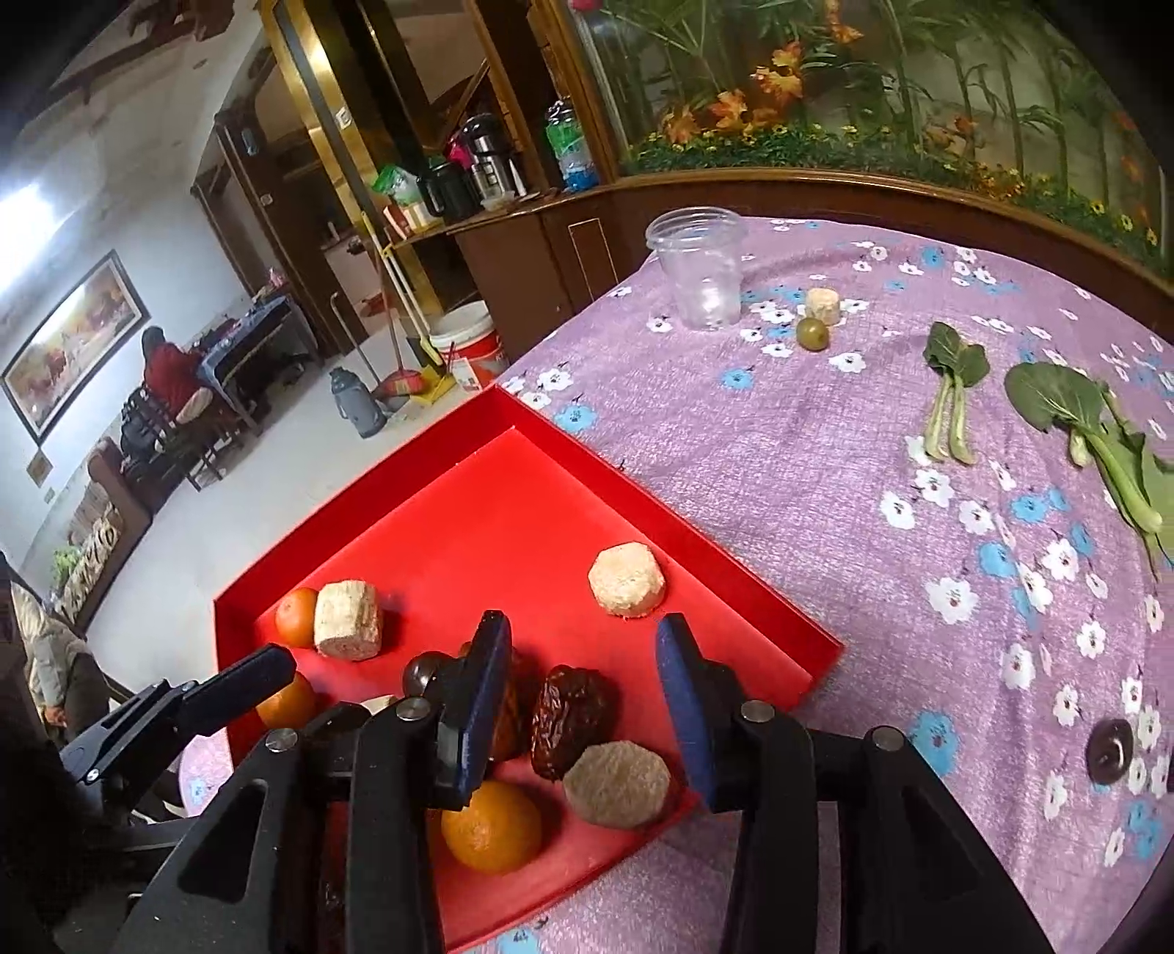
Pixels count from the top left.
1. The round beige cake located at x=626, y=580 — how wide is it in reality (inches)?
Around 1 in.
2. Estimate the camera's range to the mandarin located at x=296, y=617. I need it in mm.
Around 198 mm.
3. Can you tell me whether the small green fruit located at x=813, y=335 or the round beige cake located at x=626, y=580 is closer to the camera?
The round beige cake.
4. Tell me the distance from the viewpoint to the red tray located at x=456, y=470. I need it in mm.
Around 275 mm.
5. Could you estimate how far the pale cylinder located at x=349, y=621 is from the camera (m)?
Around 0.18 m.
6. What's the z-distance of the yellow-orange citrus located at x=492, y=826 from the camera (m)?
Around 0.12 m.
